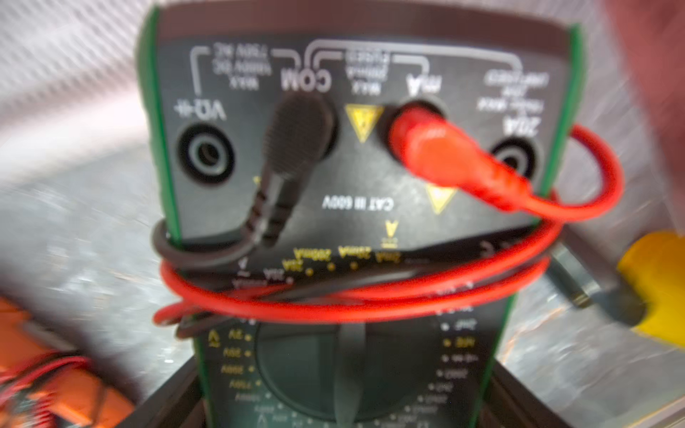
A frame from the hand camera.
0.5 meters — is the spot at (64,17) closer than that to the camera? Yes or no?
Yes
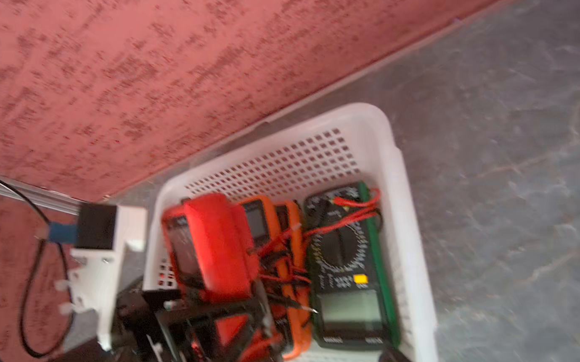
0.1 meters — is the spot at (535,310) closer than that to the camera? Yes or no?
No
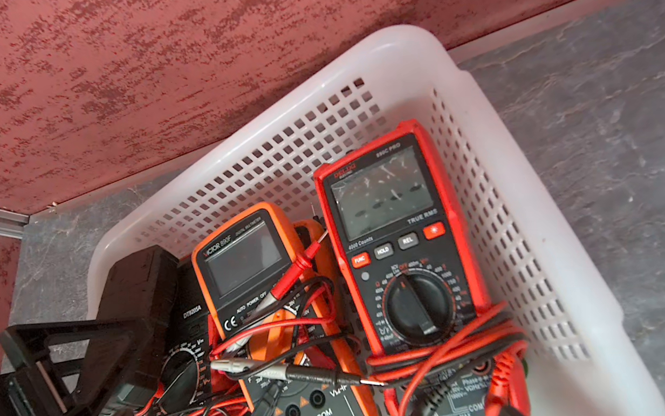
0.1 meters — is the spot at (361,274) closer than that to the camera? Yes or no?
No
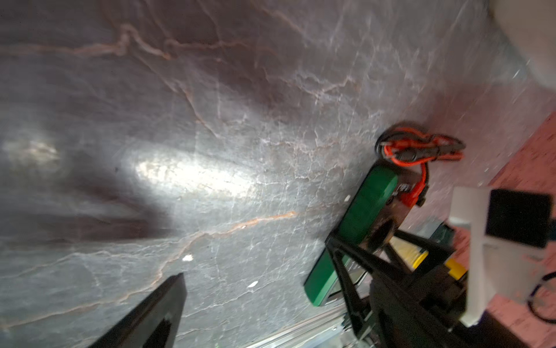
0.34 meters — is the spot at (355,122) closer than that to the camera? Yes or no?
Yes
